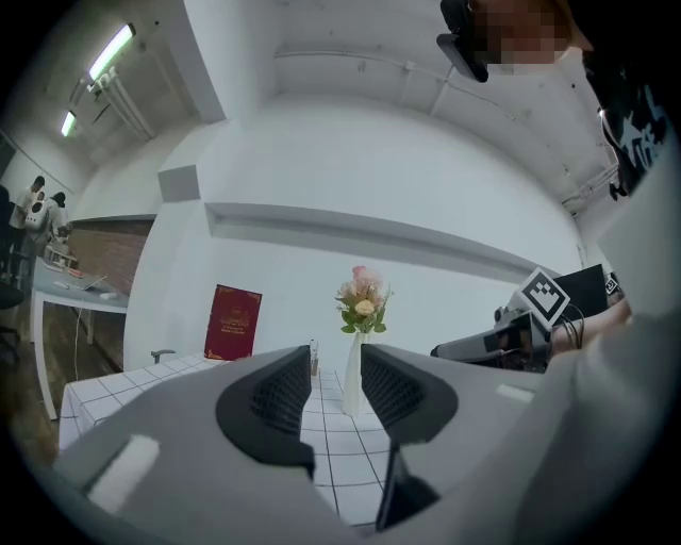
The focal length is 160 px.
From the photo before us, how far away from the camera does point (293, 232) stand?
0.893 metres

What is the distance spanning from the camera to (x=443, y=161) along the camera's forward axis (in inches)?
37.06

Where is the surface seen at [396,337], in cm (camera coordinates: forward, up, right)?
(77.3, -35.6, 30.5)

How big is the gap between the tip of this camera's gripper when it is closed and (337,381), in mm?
540

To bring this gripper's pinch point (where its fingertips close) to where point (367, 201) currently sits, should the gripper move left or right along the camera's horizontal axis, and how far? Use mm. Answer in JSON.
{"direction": "right", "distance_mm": 145}

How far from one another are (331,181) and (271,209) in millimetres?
353

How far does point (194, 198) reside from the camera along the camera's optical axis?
71.4 cm

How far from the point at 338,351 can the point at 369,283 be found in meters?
0.528

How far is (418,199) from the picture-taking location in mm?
814

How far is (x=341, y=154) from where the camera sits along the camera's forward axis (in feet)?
2.853

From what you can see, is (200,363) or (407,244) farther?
(407,244)

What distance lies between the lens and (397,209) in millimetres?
784

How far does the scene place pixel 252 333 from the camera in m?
0.552

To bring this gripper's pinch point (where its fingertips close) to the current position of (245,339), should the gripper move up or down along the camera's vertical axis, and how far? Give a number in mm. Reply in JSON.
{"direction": "down", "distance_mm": 209}

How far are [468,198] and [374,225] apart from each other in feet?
2.425

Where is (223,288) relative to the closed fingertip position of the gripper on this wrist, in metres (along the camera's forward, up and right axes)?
(0.398, -0.016, -0.419)

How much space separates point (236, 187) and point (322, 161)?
526 mm

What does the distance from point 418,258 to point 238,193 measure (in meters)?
1.100

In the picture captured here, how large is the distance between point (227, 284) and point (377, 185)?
3.287 feet

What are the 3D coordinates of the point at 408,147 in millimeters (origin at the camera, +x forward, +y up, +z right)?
(944, 890, 509)

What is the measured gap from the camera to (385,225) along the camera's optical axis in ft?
2.657

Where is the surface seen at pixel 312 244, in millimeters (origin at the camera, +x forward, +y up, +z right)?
(881, 143, -142)

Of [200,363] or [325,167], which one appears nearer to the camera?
[200,363]

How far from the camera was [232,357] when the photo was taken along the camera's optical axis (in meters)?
0.490
